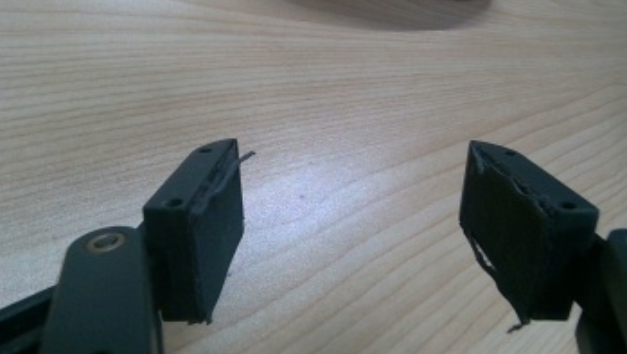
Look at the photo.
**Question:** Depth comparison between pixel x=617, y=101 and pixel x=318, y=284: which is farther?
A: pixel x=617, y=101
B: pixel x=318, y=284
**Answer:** A

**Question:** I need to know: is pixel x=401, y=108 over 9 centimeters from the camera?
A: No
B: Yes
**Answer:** B

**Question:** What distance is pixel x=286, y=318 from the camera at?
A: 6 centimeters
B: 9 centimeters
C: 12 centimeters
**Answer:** C

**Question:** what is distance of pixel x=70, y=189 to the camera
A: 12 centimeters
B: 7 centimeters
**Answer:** A

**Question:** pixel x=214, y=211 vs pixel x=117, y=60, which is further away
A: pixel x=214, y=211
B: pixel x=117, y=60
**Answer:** B

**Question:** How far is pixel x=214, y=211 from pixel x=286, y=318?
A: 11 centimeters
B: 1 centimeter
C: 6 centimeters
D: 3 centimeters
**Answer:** C

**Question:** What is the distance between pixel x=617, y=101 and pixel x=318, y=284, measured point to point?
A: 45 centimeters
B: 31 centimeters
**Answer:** B

